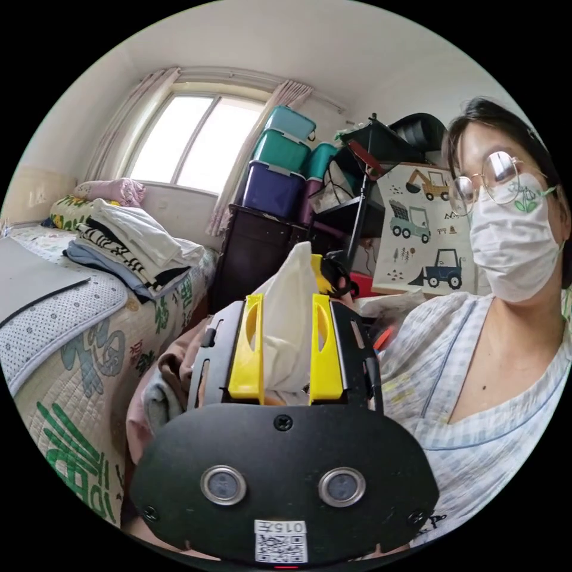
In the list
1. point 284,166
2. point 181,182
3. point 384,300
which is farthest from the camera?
point 181,182

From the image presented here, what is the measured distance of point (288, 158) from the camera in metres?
1.47

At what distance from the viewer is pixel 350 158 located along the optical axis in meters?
1.25

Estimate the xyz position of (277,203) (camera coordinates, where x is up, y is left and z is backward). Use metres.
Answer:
(0.910, 0.103, -1.585)

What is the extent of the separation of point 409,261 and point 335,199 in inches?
30.71

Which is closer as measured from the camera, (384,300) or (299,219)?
(384,300)

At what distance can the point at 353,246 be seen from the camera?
2.879 feet

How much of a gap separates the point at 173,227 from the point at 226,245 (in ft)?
4.14

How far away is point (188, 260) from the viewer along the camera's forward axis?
0.77 metres

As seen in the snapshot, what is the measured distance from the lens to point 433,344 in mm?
302

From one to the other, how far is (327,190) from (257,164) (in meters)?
0.77

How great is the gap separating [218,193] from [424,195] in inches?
97.42

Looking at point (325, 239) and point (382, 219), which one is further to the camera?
point (325, 239)

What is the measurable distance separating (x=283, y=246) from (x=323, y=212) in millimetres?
543

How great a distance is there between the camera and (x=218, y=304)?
1.78 meters

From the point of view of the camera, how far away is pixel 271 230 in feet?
5.28

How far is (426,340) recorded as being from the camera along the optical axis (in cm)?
32.1

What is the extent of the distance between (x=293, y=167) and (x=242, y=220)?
2.738 ft

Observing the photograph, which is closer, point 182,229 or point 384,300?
point 384,300

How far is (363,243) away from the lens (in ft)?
5.64

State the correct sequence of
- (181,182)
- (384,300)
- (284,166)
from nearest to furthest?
(384,300)
(284,166)
(181,182)

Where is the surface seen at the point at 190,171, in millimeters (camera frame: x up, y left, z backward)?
(1945, 1561, -2010)

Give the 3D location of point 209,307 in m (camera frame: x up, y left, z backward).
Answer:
(-0.183, 0.883, -1.767)
